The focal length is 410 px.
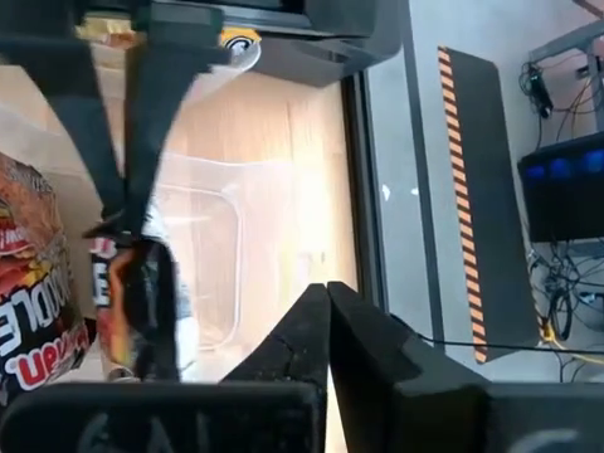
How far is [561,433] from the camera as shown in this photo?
3.7 cm

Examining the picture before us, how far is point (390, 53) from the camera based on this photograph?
330 millimetres

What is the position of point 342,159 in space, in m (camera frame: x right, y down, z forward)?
(0.038, -0.064, 0.392)

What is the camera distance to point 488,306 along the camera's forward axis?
187.1 centimetres

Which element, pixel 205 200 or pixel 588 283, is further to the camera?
pixel 588 283

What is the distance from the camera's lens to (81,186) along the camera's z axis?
0.854ft

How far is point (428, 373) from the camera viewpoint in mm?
61

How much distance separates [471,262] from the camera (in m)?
1.841

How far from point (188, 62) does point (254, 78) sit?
0.230m

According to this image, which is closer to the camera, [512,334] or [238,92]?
[238,92]

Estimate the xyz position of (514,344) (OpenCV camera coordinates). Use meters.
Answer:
(0.989, 0.550, 1.936)

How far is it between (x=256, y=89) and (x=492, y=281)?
1844 millimetres

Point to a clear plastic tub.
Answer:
[219, 252]

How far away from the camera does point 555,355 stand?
7.025ft

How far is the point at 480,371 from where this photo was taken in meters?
1.791

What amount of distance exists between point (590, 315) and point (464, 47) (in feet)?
5.358

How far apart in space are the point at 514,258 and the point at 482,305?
1.150ft

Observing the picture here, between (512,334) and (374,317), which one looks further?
(512,334)
